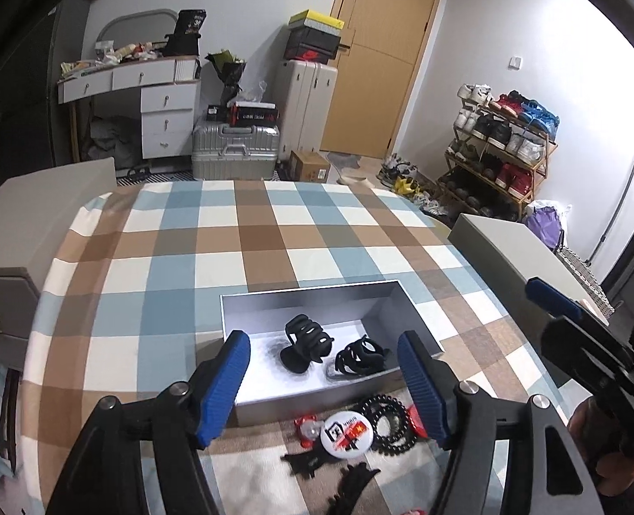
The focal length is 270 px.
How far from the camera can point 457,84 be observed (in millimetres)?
1569

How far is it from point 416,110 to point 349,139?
2.307ft

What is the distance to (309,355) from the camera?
0.223 metres

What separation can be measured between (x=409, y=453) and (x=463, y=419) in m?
0.188

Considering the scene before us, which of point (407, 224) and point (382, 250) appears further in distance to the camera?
point (407, 224)

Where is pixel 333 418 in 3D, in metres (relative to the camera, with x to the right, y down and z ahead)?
(0.013, 0.131, 0.189)

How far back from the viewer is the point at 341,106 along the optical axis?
77.20 inches

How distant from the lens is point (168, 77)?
3.438 ft

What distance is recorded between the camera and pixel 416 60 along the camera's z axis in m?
1.761

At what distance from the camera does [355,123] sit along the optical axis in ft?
6.894

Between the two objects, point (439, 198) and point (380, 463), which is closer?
point (380, 463)

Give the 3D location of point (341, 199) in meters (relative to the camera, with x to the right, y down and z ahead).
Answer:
(0.049, -0.119, 0.539)

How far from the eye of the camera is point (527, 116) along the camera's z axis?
2.958 ft

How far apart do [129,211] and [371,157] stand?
7.706ft

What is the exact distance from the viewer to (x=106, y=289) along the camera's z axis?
0.249 metres

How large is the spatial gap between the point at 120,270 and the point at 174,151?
4.674 ft

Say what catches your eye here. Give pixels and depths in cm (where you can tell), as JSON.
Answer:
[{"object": "grey open box", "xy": [418, 324]}, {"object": "black bead bracelet", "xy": [386, 423]}, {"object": "small red trinket", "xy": [305, 428], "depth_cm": 18.3}, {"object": "white round badge", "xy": [344, 434], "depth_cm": 17.6}]

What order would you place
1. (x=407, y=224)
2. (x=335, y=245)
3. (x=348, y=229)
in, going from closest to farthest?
(x=335, y=245) < (x=348, y=229) < (x=407, y=224)
